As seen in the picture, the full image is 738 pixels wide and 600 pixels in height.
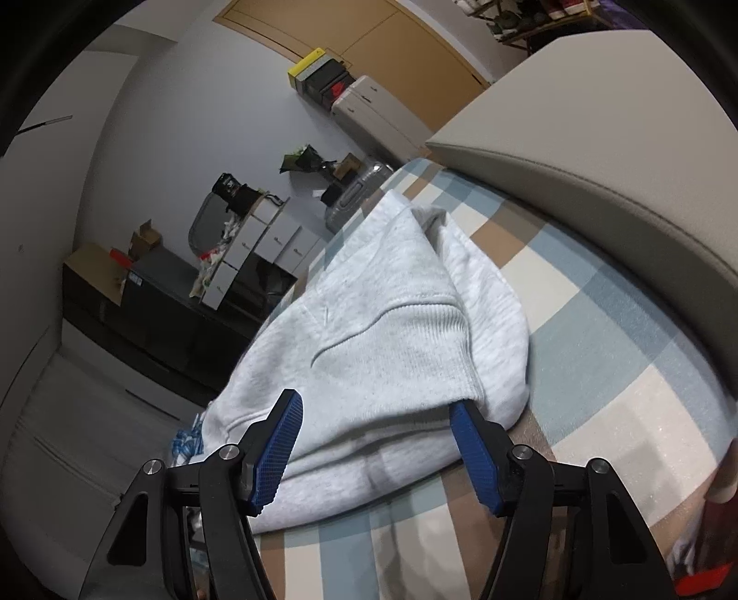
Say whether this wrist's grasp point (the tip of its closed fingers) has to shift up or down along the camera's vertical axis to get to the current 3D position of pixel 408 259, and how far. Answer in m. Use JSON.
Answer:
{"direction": "up", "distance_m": 0.069}

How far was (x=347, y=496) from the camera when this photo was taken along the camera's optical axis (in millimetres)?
162

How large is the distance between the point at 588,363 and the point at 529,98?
0.845ft

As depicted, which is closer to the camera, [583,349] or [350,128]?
[583,349]

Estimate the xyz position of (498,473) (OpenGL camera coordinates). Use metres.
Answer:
(0.034, -0.043, -0.066)

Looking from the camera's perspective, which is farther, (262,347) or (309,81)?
(309,81)

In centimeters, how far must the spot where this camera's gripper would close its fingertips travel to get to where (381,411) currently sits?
0.9

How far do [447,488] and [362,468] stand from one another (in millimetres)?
52

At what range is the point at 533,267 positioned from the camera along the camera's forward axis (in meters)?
0.172

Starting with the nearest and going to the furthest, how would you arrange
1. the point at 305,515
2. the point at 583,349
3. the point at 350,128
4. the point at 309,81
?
the point at 583,349 → the point at 305,515 → the point at 309,81 → the point at 350,128

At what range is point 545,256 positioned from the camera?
168mm

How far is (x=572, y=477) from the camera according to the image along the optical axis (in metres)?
0.061

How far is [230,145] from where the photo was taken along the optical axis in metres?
1.593

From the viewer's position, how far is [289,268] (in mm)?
1816

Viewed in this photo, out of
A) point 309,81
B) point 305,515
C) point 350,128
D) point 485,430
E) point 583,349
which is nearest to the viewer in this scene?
point 485,430

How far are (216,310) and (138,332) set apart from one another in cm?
90.2

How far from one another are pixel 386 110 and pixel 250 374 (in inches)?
63.24

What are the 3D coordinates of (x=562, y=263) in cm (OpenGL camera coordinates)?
(11.9, 3.6, -15.4)

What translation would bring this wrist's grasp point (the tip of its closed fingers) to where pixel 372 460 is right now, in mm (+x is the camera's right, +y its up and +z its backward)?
(-4, -46, -23)

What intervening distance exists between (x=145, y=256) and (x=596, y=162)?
259.5 centimetres

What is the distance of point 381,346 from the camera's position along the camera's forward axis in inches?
5.38

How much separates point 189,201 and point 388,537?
247.4 cm

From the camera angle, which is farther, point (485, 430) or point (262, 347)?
point (262, 347)

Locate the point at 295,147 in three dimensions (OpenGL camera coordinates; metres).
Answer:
(-0.586, 1.223, -1.705)

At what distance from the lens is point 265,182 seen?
5.948 feet

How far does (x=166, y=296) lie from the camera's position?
67.63 inches

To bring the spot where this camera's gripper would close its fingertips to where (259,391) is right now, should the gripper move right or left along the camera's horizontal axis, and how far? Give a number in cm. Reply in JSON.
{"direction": "left", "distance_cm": 9.9}
